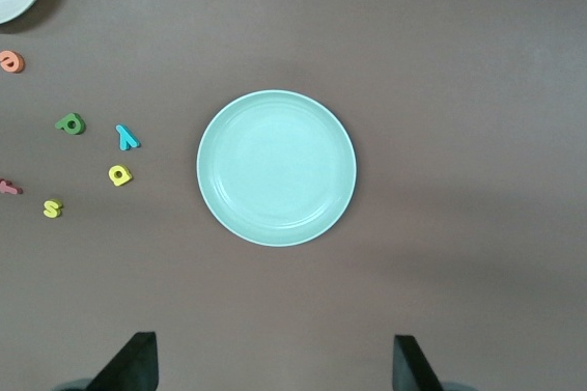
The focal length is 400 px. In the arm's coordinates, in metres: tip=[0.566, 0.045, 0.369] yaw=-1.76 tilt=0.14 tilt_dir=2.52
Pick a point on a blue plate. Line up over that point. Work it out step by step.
Blue plate: at (276, 159)
Where the gripper would land: (310, 175)
Offset right in the image ≈ -0.045 m
Offset up in the image ≈ 0.021 m
Image right, in the arm's axes = (cos(yaw), sin(yaw)) = (cos(-1.76), sin(-1.76)) = (-0.188, -0.982)
Image up, in the arm's axes = (-sin(yaw), cos(yaw)) = (0.982, -0.188)
Move = offset right · image right + offset up · image up = -0.045 · (-0.188, -0.982) + 0.021 · (0.982, -0.188) = (0.029, 0.040) m
Goal = tip + move = (0.566, 0.045) + (0.029, 0.040) = (0.595, 0.085) m
Distance to move = √(0.029² + 0.040²) = 0.049 m
Lined up before moving (within 0.02 m)? 0.049 ≥ 0.02, so no
